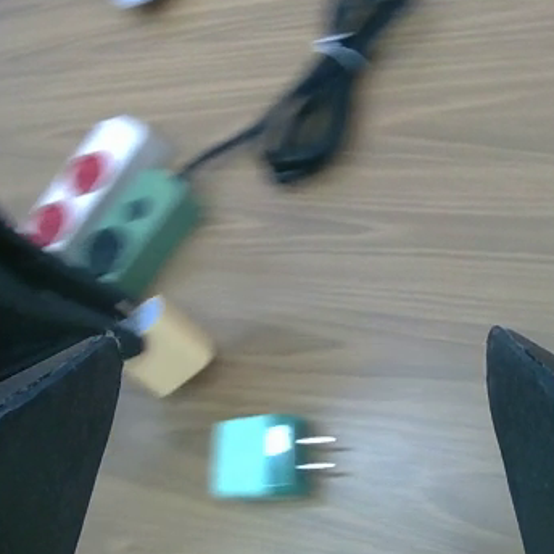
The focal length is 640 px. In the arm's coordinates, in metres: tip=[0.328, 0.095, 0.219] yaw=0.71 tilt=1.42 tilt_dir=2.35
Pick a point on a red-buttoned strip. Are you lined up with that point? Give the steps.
Red-buttoned strip: pixel (82, 177)
Going straight down, the gripper lands at: (475, 493)
Gap right in the picture ≈ -0.243 m
Gap up in the picture ≈ 0.228 m
Picture right, in the arm's axes = (cos(yaw), sin(yaw)) = (cos(0.71), sin(0.71)) = (0.758, 0.652)
Picture up, in the arm's axes = (-sin(yaw), cos(yaw)) = (-0.652, 0.758)
Move = gap right × picture right + gap up × picture up = -0.243 × (0.758, 0.652) + 0.228 × (-0.652, 0.758) = (-0.333, 0.014) m
Goal = tip + move = (0.328, 0.095) + (-0.333, 0.014) = (-0.005, 0.109) m
Length of the move = √((-0.333)² + 0.014²) = 0.333 m
Lined up (within 0.02 m)? 0.333 ≥ 0.02, so no
